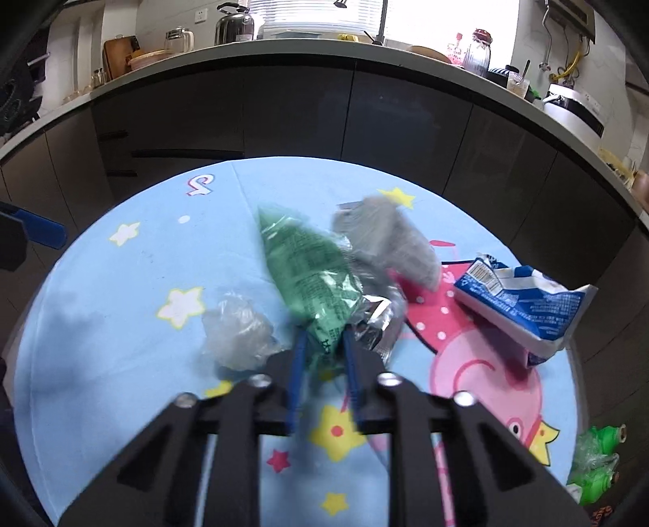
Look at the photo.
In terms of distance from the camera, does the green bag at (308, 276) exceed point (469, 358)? no
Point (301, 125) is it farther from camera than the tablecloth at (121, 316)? yes
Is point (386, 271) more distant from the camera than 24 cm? no
